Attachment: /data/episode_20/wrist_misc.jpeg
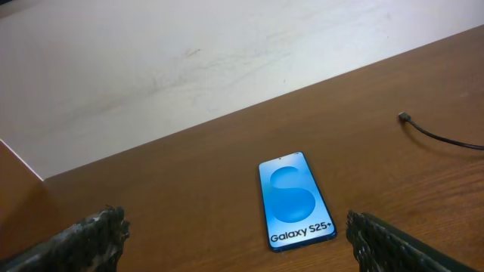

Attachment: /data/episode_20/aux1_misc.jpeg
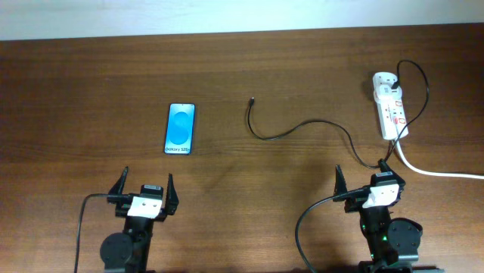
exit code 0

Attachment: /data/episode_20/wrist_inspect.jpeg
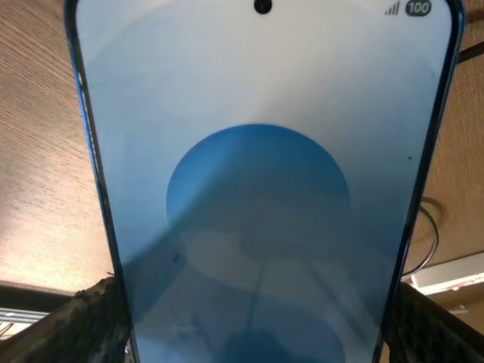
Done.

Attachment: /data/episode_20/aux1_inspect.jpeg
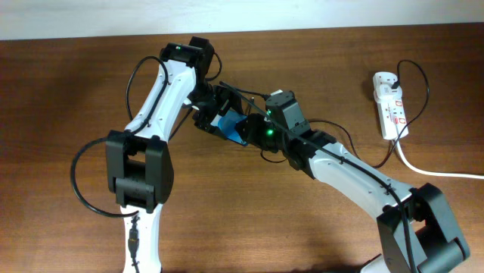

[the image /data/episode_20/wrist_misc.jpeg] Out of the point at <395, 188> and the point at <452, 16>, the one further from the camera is the point at <452, 16>.
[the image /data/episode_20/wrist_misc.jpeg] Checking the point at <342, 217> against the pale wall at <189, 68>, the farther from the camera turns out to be the pale wall at <189, 68>.
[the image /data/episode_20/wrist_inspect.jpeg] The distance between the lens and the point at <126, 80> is 6.8 centimetres.
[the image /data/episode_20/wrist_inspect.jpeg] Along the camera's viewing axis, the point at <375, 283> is 8.2 centimetres out.
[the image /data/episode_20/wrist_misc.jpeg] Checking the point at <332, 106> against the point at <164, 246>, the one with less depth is the point at <164, 246>.
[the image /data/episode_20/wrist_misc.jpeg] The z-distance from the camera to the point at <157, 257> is 31.8 centimetres.
